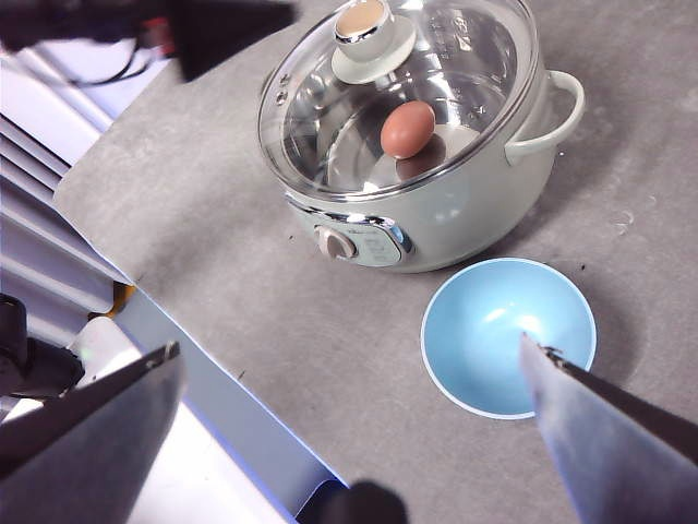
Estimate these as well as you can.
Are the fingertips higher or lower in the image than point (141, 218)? Lower.
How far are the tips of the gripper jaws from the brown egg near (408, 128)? 343 millimeters.
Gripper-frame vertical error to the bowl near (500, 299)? 100 millimeters down.
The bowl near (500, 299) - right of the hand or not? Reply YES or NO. YES.
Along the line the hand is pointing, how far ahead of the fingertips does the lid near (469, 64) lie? 372 millimeters.
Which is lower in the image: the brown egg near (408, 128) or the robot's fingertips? The robot's fingertips.
